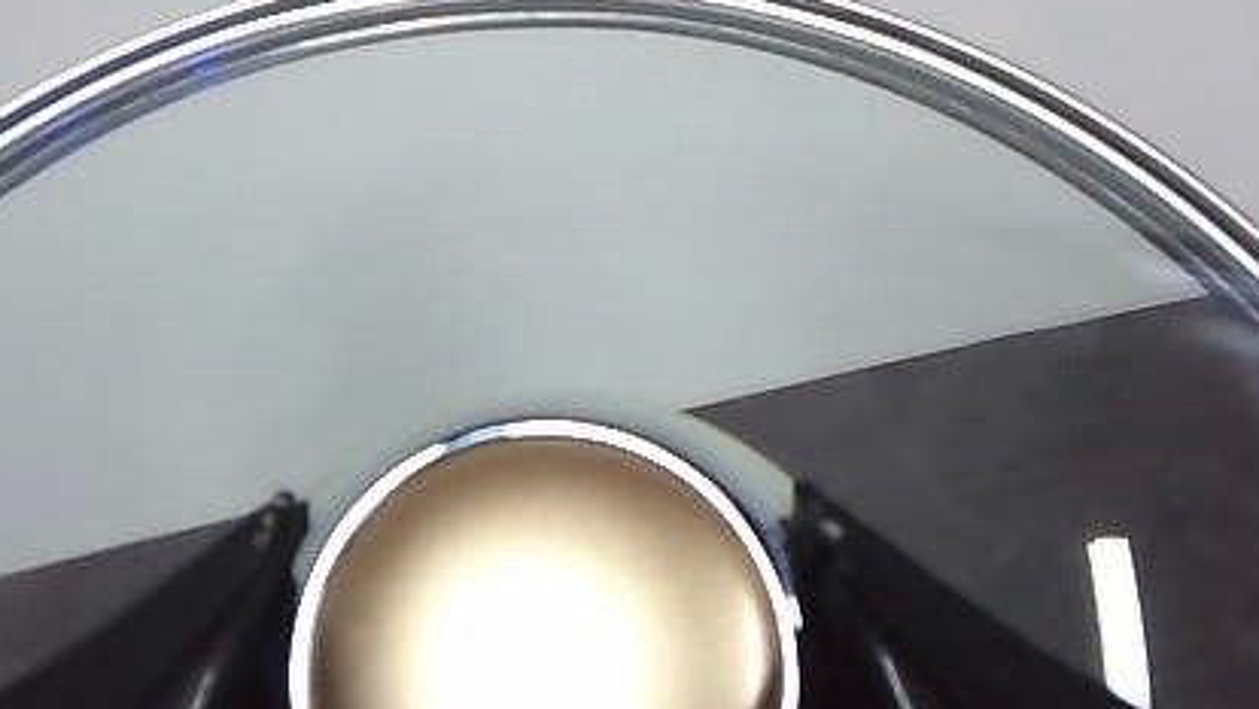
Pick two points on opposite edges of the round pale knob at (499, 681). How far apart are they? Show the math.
True size ≈ 3.7 cm
Edges: (293, 681), (795, 681)
Apparent size = 795 − 293 = 502 px
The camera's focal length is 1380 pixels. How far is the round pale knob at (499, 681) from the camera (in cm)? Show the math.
Depth = focal length × true size / apparent size = 1380 × 3.7 / 502 = 10.2 cm
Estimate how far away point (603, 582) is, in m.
0.105
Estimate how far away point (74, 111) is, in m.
0.184
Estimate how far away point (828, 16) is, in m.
0.196
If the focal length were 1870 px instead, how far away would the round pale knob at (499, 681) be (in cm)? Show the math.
Depth = focal length × true size / apparent size = 1870 × 3.7 / 502 = 13.8 cm
